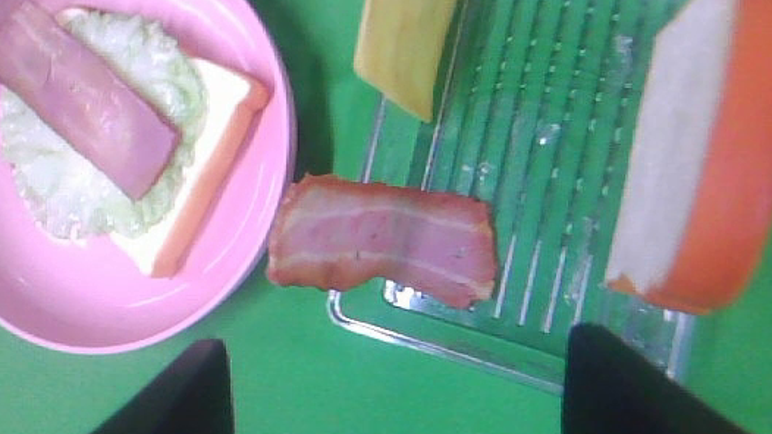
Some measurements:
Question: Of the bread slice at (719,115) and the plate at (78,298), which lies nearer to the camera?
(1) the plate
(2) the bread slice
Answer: (2)

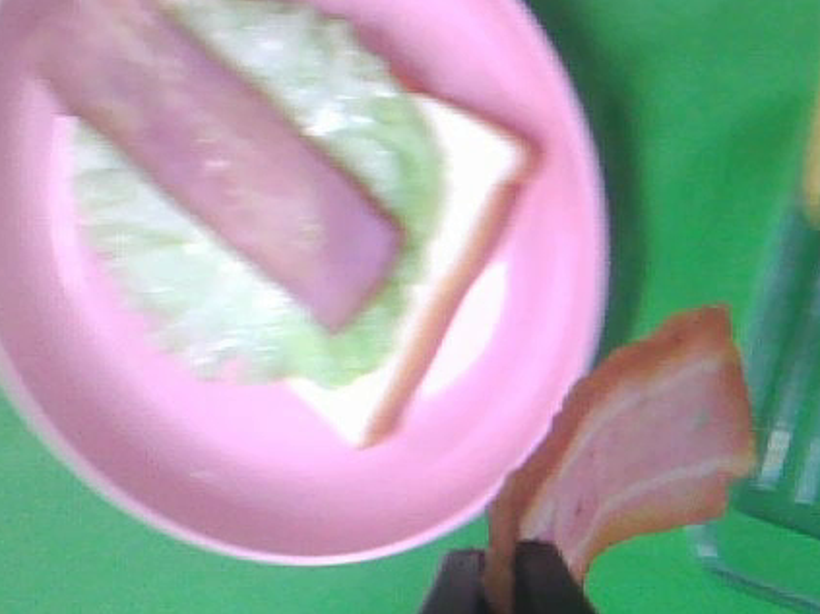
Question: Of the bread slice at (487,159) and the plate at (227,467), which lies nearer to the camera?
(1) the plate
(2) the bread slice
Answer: (2)

